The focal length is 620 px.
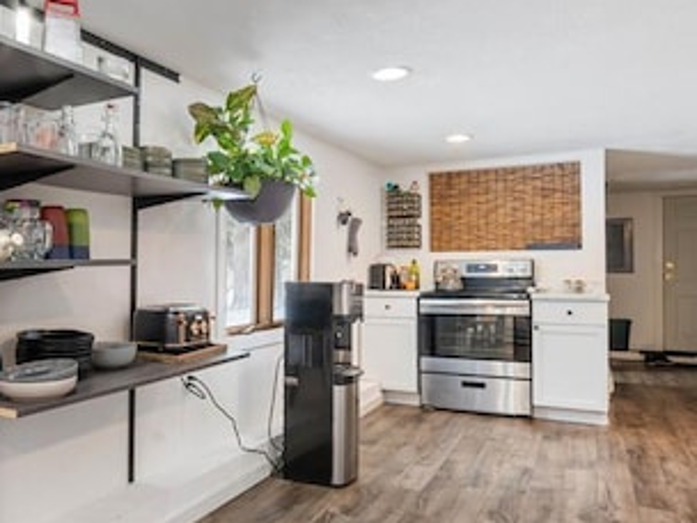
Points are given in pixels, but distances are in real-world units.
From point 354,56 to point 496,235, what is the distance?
10.6 feet

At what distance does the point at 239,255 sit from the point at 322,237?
1.09 meters

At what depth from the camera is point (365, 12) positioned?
7.74 ft

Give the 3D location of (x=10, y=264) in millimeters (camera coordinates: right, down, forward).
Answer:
(-911, 6, 1520)

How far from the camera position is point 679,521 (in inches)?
122

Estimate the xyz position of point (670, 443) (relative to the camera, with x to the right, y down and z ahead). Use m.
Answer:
(1.99, 1.20, 4.56)

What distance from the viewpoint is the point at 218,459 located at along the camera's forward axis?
3.02 meters

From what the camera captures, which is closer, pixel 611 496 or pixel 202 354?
pixel 202 354

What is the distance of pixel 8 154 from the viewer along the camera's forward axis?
1542mm

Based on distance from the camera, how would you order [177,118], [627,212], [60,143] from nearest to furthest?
[60,143] → [177,118] → [627,212]

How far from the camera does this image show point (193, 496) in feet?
8.61

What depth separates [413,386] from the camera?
525 cm

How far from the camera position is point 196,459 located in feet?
9.70

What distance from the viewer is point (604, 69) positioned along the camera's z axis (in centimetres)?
329

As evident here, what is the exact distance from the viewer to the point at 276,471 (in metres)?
3.35

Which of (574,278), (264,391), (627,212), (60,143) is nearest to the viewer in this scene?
(60,143)

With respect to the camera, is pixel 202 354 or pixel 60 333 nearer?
pixel 60 333

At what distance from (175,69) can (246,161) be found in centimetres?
60

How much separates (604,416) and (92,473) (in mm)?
3866

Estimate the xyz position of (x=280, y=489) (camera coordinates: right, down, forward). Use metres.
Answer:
(-0.36, 1.18, 3.14)

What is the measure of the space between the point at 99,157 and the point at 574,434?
387 cm

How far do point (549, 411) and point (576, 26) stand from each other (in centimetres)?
319

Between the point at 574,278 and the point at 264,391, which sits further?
the point at 574,278
